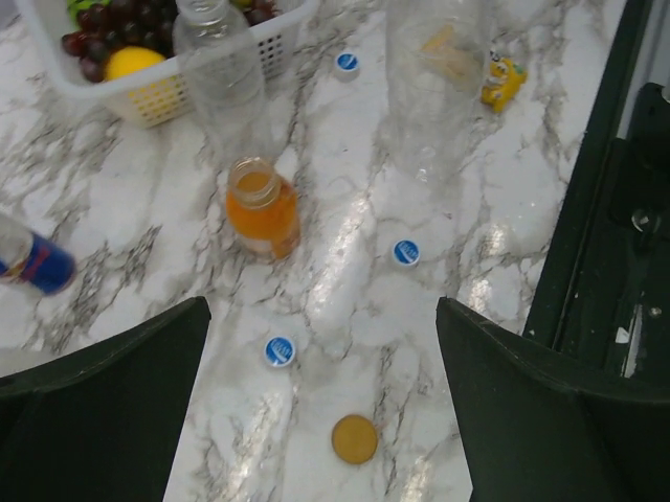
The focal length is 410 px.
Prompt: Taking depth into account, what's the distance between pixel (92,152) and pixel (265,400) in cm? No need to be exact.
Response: 33 cm

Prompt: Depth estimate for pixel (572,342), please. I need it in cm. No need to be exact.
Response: 40 cm

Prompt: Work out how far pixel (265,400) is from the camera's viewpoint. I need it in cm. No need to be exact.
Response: 37 cm

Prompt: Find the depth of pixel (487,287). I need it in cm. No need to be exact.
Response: 41 cm

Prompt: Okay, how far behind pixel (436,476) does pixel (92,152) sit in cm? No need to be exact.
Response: 10 cm

